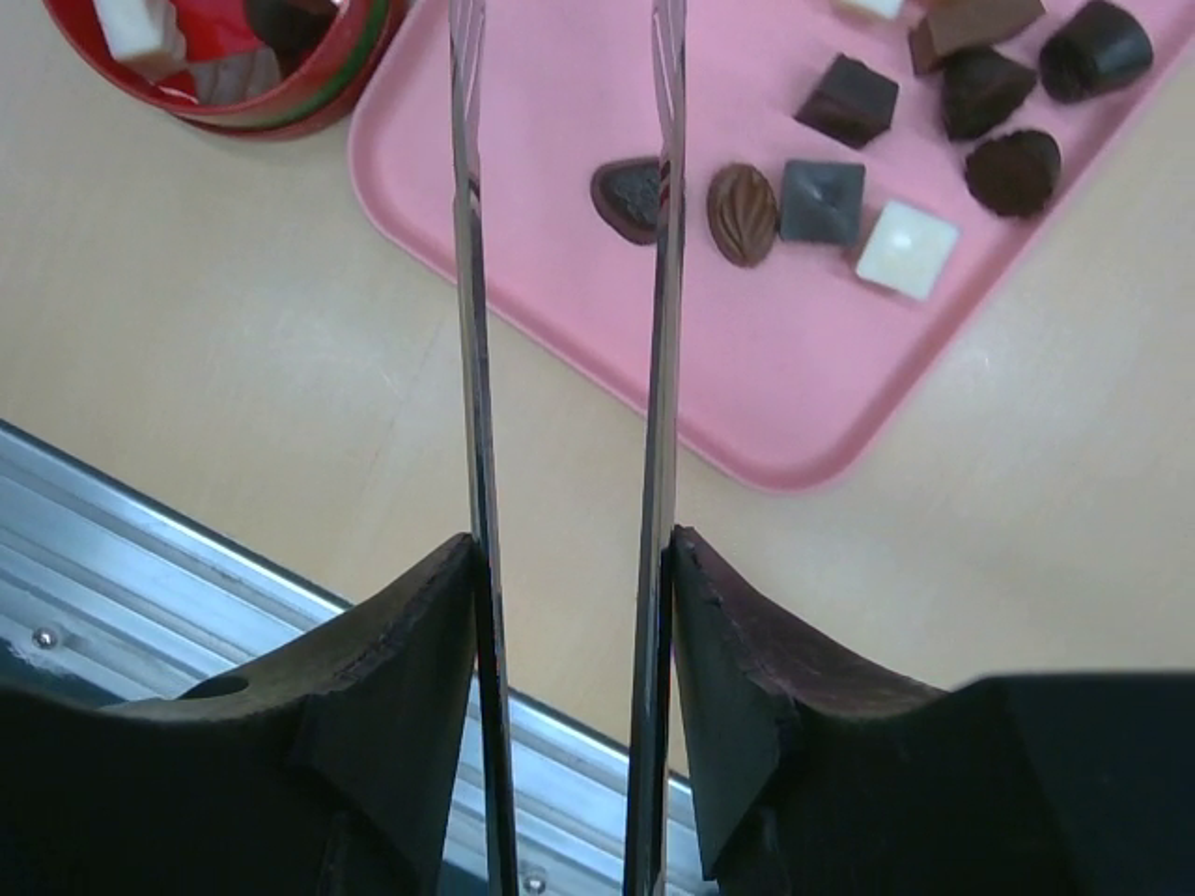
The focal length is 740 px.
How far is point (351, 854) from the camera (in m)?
0.067
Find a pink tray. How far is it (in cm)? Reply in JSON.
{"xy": [803, 355], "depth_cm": 27.3}
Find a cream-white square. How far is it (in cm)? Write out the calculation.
Location: (910, 243)
Edge pixels: (890, 289), (925, 213)
Size in the image = sqrt((925 - 890)^2 + (289 - 213)^2) = 84 px
True size: about 2.7 cm
Depth = focal length * true size / size in the image = 740 * 2.7 / 84 = 23.8 cm
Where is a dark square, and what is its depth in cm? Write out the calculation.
Location: (848, 107)
Edge pixels: (818, 85), (889, 123)
Size in the image = sqrt((889 - 818)^2 + (123 - 85)^2) = 81 px
True size: about 2.6 cm
Depth = focal length * true size / size in the image = 740 * 2.6 / 81 = 23.8 cm
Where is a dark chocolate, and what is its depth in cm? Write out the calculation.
Location: (1014, 168)
Edge pixels: (1013, 133), (1013, 215)
Size in the image = 215 - 133 = 82 px
True size: about 2.6 cm
Depth = focal length * true size / size in the image = 740 * 2.6 / 82 = 23.5 cm
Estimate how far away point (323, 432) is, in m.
0.292
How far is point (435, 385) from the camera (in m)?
0.285
